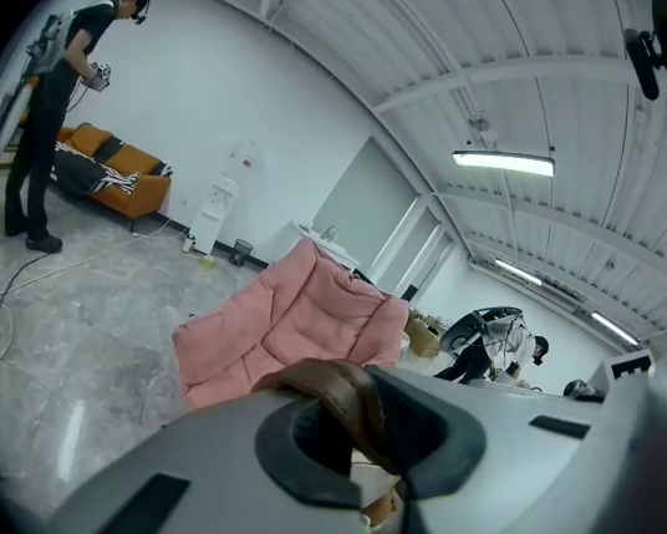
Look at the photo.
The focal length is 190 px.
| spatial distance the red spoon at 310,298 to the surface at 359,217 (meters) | not in the image |
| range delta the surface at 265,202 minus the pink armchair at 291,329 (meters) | 1.5 |
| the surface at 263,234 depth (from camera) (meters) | 2.5 |
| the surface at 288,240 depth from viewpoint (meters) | 2.6 |
